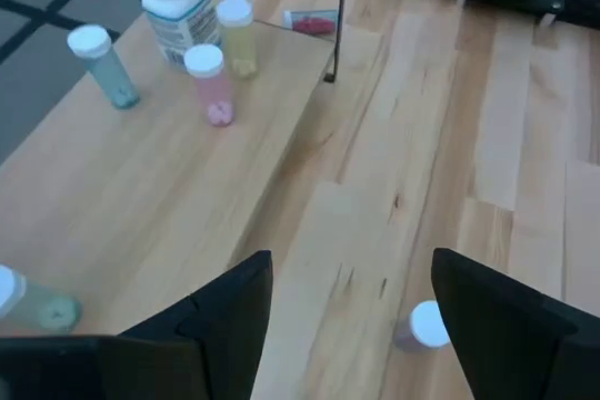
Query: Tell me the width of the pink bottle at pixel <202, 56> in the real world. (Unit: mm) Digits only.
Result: 22
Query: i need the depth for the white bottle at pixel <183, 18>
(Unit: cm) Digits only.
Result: 27.8
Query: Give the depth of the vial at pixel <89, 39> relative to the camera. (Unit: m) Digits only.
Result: 0.249
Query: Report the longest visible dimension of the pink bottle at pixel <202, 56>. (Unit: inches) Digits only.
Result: 2.5
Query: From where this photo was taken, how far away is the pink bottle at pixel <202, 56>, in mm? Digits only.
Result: 246
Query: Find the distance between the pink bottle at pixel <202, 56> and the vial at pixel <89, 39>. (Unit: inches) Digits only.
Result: 3.2
